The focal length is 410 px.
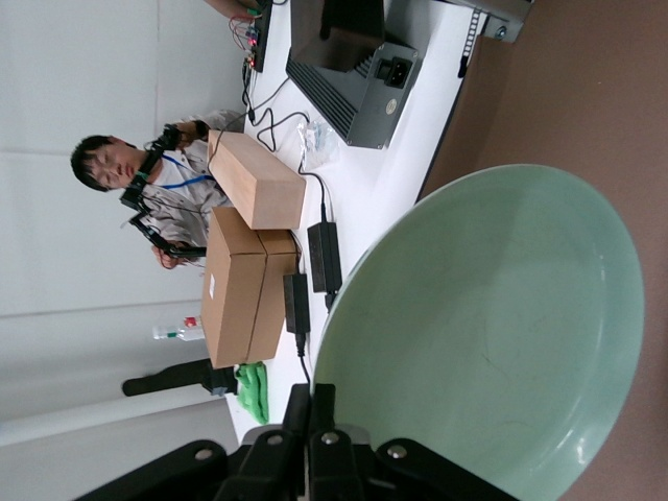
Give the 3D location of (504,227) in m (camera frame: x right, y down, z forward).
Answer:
(0.074, -0.012, 0.177)

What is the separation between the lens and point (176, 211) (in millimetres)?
1516

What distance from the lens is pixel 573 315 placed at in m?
0.206

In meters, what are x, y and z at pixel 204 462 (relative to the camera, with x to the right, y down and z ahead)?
(-0.035, 0.055, 0.105)

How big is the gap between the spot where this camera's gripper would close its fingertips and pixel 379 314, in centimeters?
4.7

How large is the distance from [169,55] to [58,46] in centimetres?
38.4

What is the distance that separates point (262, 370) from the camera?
38.16 inches

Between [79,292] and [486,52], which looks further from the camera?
[79,292]

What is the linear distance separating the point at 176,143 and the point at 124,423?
1.814 meters

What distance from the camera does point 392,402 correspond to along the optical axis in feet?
0.600

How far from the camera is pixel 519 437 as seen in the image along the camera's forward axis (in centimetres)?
21.5

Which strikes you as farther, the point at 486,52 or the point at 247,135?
the point at 247,135

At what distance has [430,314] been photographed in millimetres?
185

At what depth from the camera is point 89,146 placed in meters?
1.571

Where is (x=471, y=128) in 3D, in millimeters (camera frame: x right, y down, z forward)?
(126, -119, 380)

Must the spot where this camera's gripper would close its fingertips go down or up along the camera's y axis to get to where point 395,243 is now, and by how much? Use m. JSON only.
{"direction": "up", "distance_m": 0.067}

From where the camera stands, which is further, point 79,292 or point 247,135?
point 79,292

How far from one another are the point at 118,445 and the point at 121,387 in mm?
380

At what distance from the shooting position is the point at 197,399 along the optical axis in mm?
2628

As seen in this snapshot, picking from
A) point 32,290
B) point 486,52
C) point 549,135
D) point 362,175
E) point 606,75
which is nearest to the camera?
point 606,75

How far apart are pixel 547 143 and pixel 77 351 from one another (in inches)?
104.94

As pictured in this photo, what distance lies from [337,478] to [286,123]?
0.776 m

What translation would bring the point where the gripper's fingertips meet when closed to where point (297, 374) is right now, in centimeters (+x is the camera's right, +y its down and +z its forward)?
(-6.7, 17.1, 62.9)

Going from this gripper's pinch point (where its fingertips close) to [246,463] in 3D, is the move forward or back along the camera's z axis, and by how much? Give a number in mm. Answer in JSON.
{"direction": "back", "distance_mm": 61}

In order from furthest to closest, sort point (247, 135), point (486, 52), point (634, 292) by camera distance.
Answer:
1. point (247, 135)
2. point (486, 52)
3. point (634, 292)

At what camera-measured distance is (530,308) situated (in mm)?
201

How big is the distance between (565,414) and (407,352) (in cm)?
10.6
